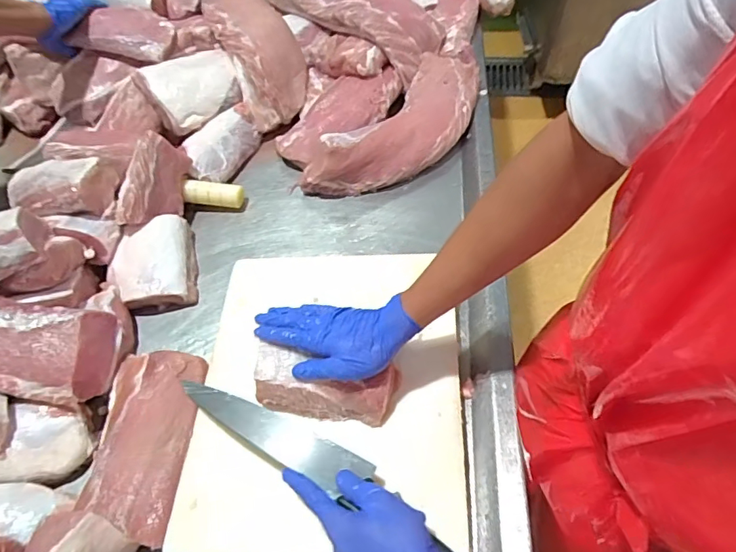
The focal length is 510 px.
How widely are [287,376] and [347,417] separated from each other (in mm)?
81

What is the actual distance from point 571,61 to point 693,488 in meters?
1.727

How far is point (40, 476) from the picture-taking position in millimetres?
554

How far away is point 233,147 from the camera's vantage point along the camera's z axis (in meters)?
0.863

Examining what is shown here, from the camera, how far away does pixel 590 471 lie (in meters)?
0.434

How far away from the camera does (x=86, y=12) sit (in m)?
0.877

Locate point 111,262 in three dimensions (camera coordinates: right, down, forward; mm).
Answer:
(-369, -19, 728)

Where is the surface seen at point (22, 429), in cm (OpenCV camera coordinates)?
(-38.8, 17.3, 56.9)

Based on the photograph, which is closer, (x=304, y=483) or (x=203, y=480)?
(x=304, y=483)

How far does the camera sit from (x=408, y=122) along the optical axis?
2.690 feet

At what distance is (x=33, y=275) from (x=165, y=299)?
6.17 inches

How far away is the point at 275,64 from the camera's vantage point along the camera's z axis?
0.882 m

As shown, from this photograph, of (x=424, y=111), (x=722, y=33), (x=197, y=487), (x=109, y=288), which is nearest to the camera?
(x=722, y=33)

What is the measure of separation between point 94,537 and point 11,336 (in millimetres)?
250

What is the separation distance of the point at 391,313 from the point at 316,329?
88 millimetres

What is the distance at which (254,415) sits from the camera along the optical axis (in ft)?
1.835

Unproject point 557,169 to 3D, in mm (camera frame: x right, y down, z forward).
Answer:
(156, -87, 416)

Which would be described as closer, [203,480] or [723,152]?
[723,152]

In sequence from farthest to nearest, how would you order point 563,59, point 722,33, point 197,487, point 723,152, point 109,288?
point 563,59 > point 109,288 > point 197,487 > point 722,33 > point 723,152

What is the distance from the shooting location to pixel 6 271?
601mm

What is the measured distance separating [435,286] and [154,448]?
0.354m

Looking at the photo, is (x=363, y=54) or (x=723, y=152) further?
(x=363, y=54)

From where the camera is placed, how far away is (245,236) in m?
0.782
